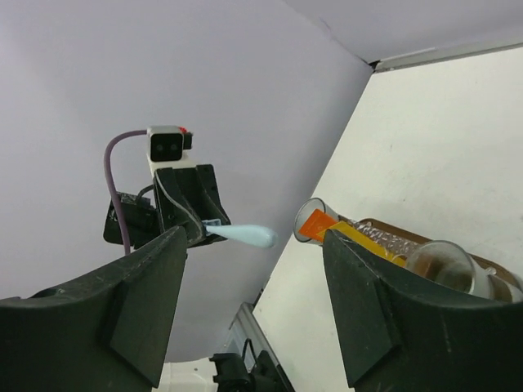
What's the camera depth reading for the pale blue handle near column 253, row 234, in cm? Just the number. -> 20.3
